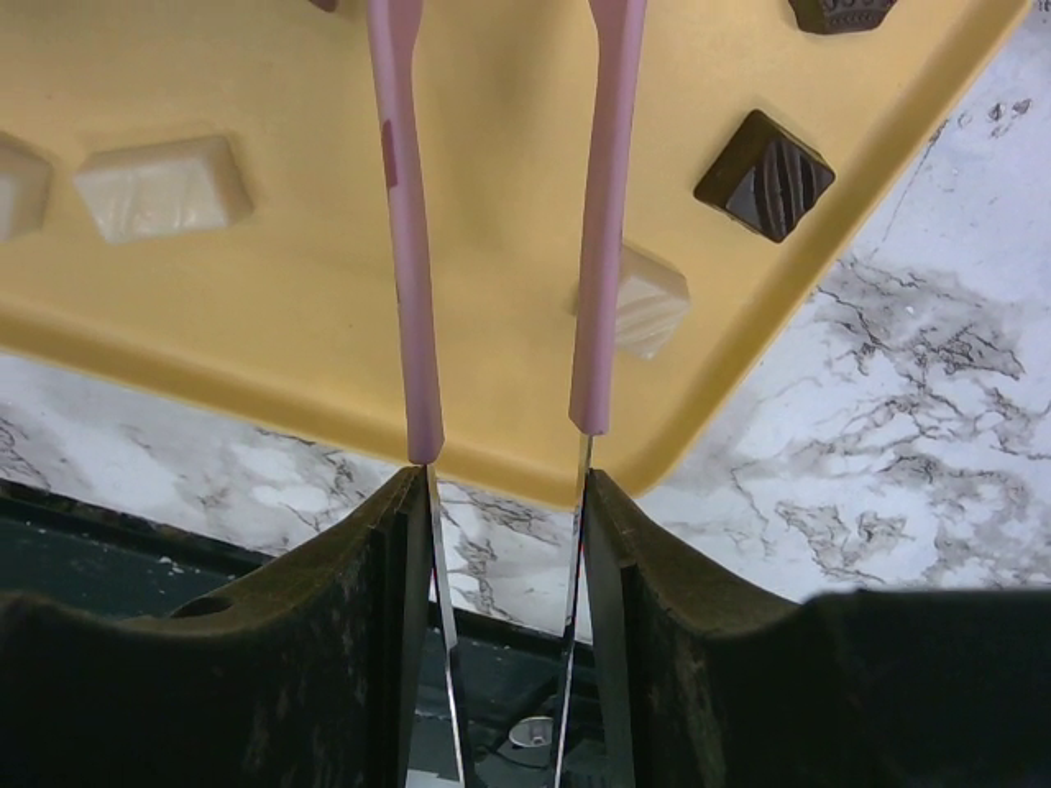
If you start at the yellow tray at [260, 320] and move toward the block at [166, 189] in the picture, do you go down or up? Up
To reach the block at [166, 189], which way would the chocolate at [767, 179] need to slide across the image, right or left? Left
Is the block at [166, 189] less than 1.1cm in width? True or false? False
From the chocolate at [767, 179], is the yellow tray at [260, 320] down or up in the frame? Down
